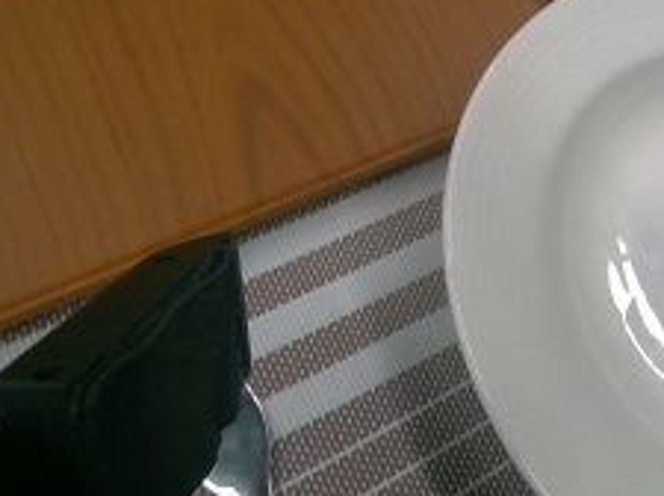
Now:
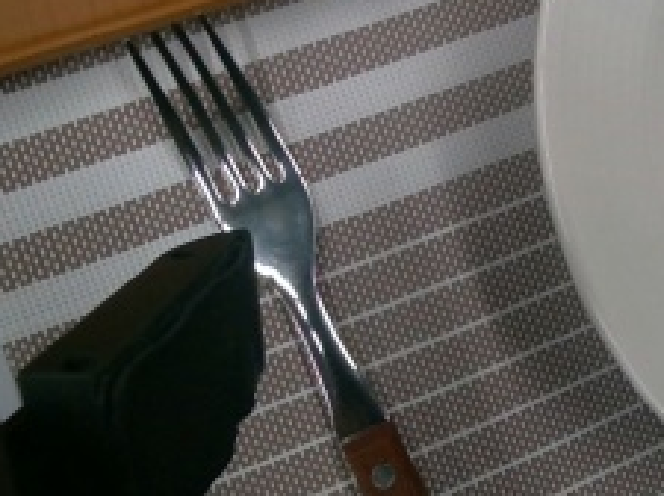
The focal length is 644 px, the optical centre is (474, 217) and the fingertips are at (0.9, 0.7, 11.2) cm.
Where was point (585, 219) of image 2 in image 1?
[509, 390]
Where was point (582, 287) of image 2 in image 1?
[515, 454]
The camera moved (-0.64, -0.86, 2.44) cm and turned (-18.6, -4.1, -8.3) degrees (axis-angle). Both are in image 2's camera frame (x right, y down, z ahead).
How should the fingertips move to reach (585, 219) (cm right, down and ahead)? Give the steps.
Match in image 1: (509, 390)
Lens distortion: small
Without the rotation = (509, 390) rotated by (18.6, 4.1, 8.3) degrees = (544, 184)
Disparity in x = 544 - 585 = -41 px
Pixels from centre = 544 - 474 = 70 px
Depth = (focal length × move right - pixels from centre × move ahead) / disparity = (644 × (-0.64) - 70 × 2.44) / (-41) = (-412.16 - 170.8) / (-41) = -582.96 / (-41) = 14.2 cm
Right of the camera = (x - centre x) × depth / focal length = (585 - 474) × 14.2 / 644 = 2.4 cm
Down from the camera = (y - centre y) × depth / focal length = (219 - 217) × 14.2 / 644 = 0.0 cm
Offset = (right, down, depth) - fingertips = (2.4, 0.0, 14.2) - (0.9, 0.7, 11.2) = (1.5, -0.7, 3.0) cm
Between the fingers? no
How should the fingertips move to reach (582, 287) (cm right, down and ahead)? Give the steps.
Match in image 1: (515, 454)
Lens distortion: small
Without the rotation = (515, 454) rotated by (18.6, 4.1, 8.3) degrees = (540, 243)
Disparity in y = 243 - 287 = -44 px
Pixels from centre = 243 - 217 = 26 px
Depth = (focal length × move down - pixels from centre × move ahead) / disparity = (644 × (-0.86) - 26 × 2.44) / (-44) = (-553.84 - 63.44) / (-44) = -617.28 / (-44) = 14.0 cm
Right of the camera = (x - centre x) × depth / focal length = (582 - 474) × 14.0 / 644 = 2.3 cm
Down from the camera = (y - centre y) × depth / focal length = (287 - 217) × 14.0 / 644 = 1.5 cm
Offset = (right, down, depth) - fingertips = (2.3, 1.5, 14.0) - (0.9, 0.7, 11.2) = (1.4, 0.8, 2.8) cm
Between the fingers? no
